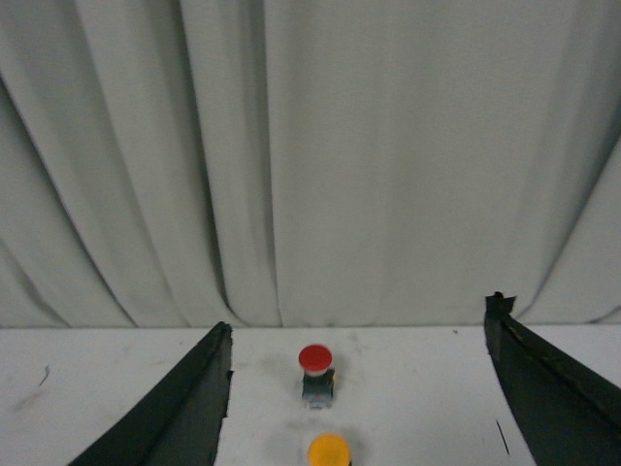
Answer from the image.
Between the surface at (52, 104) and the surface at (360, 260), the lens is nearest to the surface at (52, 104).
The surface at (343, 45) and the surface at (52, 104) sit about 10.9 in from each other.
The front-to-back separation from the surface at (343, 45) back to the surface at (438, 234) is 4.7 in.
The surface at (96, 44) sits 12.6 in from the camera.
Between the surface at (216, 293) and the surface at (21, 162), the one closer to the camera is the surface at (21, 162).
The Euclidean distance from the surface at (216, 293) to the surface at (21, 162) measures 10.2 in.
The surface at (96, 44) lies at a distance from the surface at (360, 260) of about 13.3 in.
